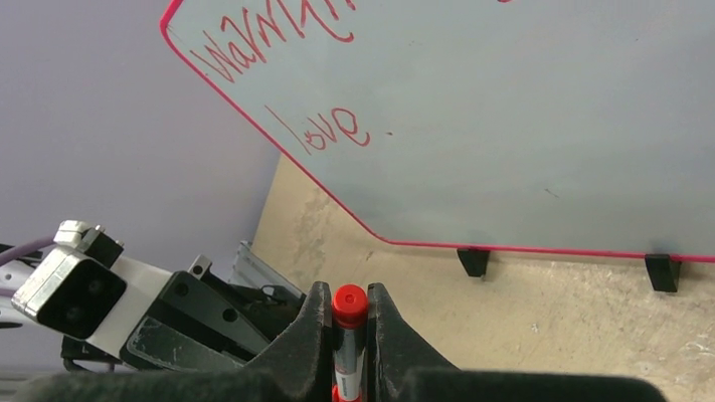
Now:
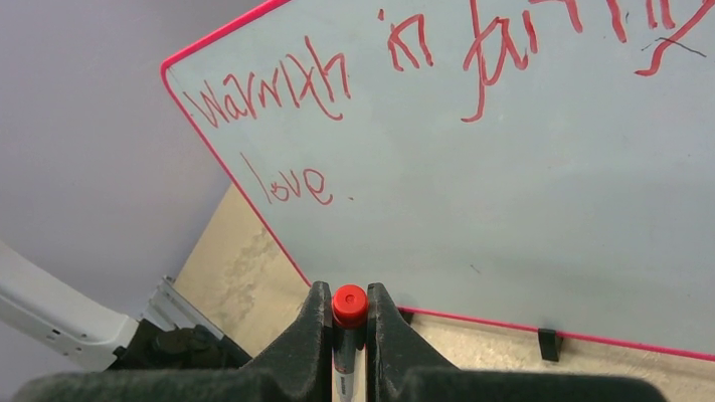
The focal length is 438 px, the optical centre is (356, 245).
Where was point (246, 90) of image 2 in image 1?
[246, 31]
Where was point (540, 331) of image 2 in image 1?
[648, 257]
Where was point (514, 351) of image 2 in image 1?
[616, 282]
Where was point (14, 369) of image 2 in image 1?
hidden
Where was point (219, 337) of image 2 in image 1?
[298, 295]
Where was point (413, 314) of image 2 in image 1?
[490, 251]
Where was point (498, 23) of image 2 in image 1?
out of view
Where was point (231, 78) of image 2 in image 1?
[227, 21]
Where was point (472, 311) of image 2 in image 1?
[557, 242]
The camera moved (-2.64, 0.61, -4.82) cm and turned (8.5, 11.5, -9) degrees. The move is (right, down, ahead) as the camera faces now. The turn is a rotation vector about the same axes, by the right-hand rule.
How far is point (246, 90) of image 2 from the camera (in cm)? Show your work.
Same point in image 1: (246, 31)
Lens distortion: small
With the camera's turn undone = (246, 31) rotated by (-8.5, -11.5, 9) degrees = (188, 75)
Disparity in x = 188 − 246 = -58 px
Pixels from centre = 188 − 356 = -168 px
Depth = (focal length × move right − pixels from centre × move ahead) / disparity = (438 × (-2.64) − (-168) × (-4.82)) / (-58) = (-1156.32 − 809.76) / (-58) = -1966.08 / (-58) = 33.9 cm
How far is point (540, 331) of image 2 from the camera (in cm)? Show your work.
Same point in image 1: (648, 257)
Lens distortion: small
With the camera's turn undone = (648, 257) rotated by (-8.5, -11.5, 9) degrees = (530, 354)
Disparity in y = 354 − 331 = 23 px
Pixels from centre = 354 − 245 = 109 px
Depth = (focal length × move down − pixels from centre × move ahead) / disparity = (438 × 0.61 − 109 × (-4.82)) / 23 = (267.18 − (-525.38)) / 23 = 792.56 / 23 = 34.5 cm
